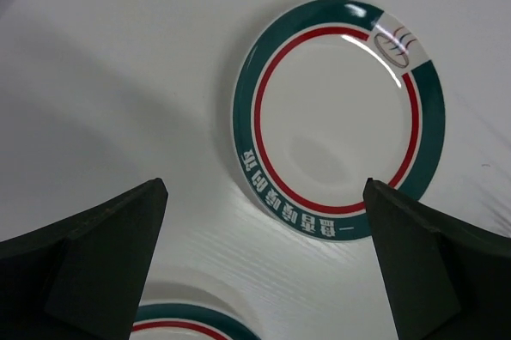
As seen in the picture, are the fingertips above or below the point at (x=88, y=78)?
below
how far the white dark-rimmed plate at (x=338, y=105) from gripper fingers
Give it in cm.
about 17 centimetres
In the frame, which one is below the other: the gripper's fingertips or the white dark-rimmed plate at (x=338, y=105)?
the gripper's fingertips
